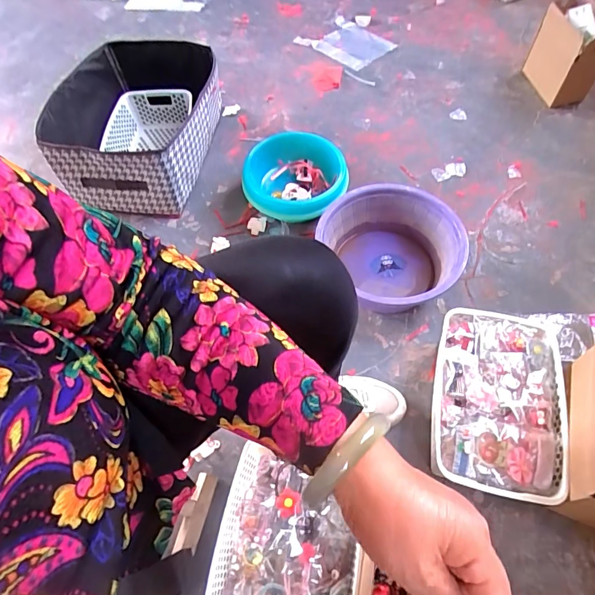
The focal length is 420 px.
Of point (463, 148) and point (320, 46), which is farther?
point (320, 46)

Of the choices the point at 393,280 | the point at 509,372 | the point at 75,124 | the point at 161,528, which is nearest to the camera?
the point at 161,528

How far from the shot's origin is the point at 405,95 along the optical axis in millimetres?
1191

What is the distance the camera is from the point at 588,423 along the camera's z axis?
58.6 cm

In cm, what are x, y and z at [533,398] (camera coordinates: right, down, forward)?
(38.1, 16.3, 67.3)

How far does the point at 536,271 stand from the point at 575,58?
0.55m

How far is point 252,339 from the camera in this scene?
0.932 feet

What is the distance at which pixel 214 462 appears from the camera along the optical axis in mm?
735

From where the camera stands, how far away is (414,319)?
2.817 ft

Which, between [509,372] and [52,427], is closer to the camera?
[52,427]

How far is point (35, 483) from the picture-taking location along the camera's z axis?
20.1 cm

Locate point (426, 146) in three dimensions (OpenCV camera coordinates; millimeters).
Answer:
(350, -409, 1134)

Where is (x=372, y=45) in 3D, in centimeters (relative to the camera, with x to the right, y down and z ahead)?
(25.7, -86.7, 143.5)

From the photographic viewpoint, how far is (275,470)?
2.139ft

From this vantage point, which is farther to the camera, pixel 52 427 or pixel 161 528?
pixel 161 528

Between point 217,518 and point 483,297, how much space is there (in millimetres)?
668

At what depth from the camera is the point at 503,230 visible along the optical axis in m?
0.96

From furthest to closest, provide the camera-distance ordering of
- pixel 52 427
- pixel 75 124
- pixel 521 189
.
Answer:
pixel 75 124
pixel 521 189
pixel 52 427

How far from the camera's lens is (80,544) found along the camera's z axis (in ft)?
0.72

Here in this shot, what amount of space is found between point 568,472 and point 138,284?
643 millimetres

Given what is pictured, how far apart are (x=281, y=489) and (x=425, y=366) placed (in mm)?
358

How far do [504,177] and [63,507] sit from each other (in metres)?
1.11

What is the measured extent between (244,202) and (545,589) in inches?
36.94
